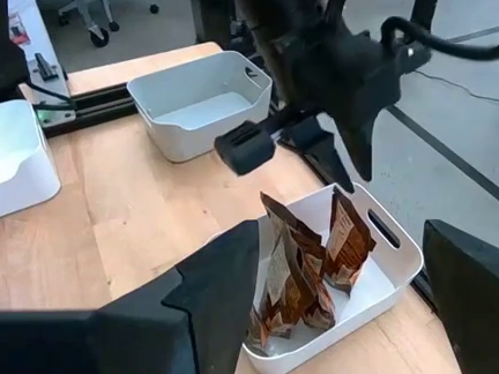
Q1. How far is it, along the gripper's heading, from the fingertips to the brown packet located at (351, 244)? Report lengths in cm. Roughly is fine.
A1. 22

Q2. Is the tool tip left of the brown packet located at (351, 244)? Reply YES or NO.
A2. YES

